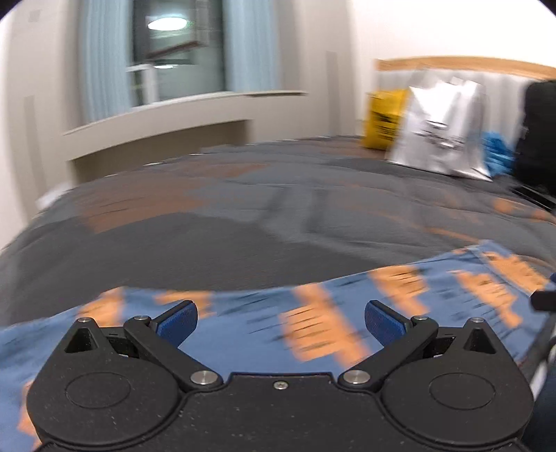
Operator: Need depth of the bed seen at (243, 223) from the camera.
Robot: 15.8 inches
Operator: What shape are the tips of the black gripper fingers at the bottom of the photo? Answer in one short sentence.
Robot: The tips of the gripper fingers are rounded.
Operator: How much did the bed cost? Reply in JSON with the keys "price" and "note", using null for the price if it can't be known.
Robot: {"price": null, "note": "The photo doesn't show what the bed cost."}
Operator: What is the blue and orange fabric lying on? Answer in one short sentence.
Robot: The blue and orange fabric is lying on the bed.
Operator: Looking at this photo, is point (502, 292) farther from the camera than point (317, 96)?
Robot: no
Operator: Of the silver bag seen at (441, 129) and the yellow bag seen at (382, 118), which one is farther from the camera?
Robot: the yellow bag
